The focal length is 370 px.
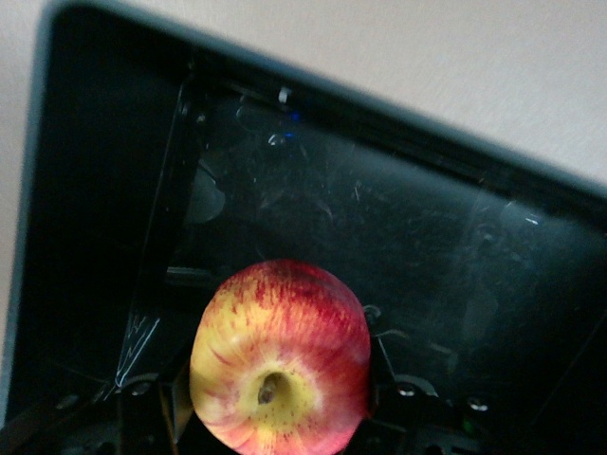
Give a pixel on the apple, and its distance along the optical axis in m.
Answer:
(280, 364), 0.121 m

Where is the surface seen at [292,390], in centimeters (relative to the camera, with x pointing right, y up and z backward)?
(-0.5, -5.4, -12.4)

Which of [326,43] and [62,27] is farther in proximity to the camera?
[326,43]

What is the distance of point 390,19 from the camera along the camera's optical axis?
192 millimetres

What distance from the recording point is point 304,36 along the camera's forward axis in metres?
0.194

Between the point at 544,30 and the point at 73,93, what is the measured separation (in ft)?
0.741

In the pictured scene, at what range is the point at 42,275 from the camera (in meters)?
0.139

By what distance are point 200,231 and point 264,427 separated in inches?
5.11

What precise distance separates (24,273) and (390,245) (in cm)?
18.2

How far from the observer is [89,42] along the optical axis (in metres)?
0.118

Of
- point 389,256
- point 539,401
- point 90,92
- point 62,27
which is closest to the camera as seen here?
point 62,27

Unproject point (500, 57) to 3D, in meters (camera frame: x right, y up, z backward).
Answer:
(0.105, 0.095, -0.198)

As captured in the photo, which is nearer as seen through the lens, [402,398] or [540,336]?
[402,398]

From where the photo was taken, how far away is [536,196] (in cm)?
21.7

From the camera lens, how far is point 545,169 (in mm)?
125

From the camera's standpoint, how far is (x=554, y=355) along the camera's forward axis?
9.99 inches

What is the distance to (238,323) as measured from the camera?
122 mm

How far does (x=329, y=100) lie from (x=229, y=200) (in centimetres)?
10.6
